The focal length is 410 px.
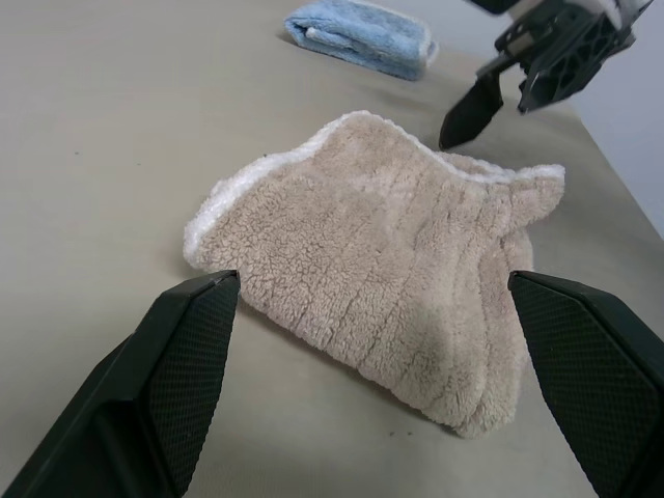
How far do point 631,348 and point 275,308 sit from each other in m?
0.100

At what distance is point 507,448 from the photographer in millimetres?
137

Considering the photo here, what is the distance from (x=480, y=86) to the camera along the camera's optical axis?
0.290m

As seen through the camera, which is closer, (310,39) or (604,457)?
(604,457)

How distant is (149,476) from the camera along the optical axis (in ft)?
0.206

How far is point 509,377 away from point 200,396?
0.110m

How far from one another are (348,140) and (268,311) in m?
0.109

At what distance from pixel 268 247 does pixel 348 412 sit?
60 millimetres

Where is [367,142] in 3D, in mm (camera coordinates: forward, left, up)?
(213, -18, 57)

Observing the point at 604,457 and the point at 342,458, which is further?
the point at 342,458

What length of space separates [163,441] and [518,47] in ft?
0.981

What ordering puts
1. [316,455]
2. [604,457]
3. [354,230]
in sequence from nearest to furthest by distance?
[604,457] < [316,455] < [354,230]

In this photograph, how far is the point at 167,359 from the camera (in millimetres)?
64

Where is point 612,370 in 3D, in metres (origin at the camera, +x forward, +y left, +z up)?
(0.066, -0.045, -0.019)

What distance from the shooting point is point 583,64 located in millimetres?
241

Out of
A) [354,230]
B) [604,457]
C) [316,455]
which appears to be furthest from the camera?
[354,230]

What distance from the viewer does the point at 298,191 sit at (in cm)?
15.4

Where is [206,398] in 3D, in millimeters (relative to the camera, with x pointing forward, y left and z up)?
(80, 25, -29)

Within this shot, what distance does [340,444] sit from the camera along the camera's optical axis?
0.125 m

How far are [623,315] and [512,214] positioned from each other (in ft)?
0.430

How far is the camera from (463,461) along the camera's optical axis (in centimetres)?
13.1

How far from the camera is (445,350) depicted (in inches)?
5.40

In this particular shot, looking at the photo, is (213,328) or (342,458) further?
(342,458)
